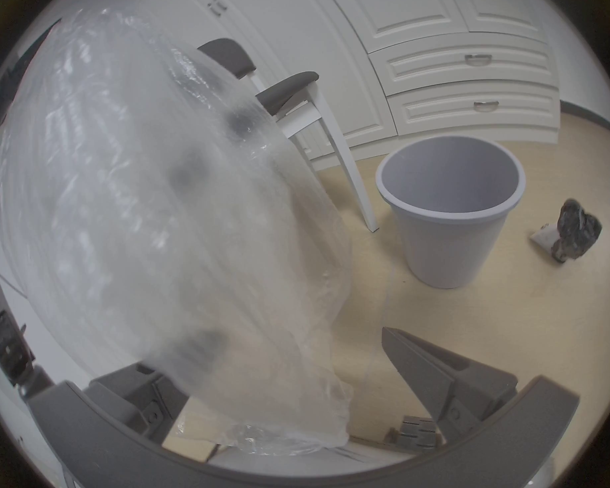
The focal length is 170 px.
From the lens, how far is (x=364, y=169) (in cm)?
75.1

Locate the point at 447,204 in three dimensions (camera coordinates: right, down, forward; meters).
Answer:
(0.329, -0.092, 0.325)

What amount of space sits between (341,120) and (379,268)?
26.96 inches

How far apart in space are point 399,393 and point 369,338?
0.417 feet

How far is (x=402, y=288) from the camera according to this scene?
35.7 centimetres

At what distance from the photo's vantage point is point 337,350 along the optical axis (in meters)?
0.343

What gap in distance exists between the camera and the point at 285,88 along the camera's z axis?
0.229 meters

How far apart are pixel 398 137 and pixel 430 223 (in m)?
0.708

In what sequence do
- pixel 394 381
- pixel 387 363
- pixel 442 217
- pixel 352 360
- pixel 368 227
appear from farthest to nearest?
pixel 368 227 → pixel 352 360 → pixel 387 363 → pixel 394 381 → pixel 442 217

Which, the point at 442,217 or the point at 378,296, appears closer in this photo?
the point at 442,217

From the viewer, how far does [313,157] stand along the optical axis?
926mm

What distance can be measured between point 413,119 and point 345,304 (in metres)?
0.761

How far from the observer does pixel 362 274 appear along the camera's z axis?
435 mm

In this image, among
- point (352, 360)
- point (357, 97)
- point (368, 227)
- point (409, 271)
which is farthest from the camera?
point (357, 97)

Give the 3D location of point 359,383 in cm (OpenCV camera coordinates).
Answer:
(11.0, 27.5, 27.5)

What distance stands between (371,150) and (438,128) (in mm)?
326

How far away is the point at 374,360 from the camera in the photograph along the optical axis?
11.52 inches

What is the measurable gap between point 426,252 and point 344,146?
263 mm

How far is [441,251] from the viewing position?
0.670 ft

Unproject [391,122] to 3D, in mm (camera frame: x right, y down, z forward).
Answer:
(373, -519, 598)

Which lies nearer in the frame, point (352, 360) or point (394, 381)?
point (394, 381)

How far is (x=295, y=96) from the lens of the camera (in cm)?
26.3

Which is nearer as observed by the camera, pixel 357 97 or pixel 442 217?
pixel 442 217
